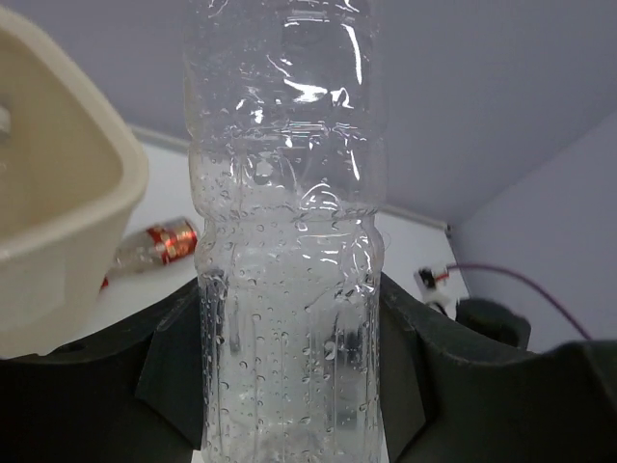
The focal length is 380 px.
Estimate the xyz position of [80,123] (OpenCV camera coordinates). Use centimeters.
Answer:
(-17.4, -8.5, 28.2)

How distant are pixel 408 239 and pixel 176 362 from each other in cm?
81.4

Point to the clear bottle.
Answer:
[289,241]

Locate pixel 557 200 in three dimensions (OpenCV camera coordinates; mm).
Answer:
(526, -78, 797)

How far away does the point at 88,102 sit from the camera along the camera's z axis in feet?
0.908

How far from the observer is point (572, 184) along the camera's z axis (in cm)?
77.6

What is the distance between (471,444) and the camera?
0.064 m

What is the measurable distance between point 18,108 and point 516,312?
2.984 ft

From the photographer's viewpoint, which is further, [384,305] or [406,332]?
[384,305]

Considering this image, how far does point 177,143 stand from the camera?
66.5 cm

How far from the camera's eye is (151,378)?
86mm

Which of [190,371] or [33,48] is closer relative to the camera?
[190,371]

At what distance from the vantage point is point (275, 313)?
0.381ft

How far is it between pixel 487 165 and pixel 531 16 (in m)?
0.327

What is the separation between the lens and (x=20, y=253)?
20.1cm

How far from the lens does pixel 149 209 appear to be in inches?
21.95

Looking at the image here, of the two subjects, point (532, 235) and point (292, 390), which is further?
point (532, 235)

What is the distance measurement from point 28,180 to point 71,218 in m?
0.149
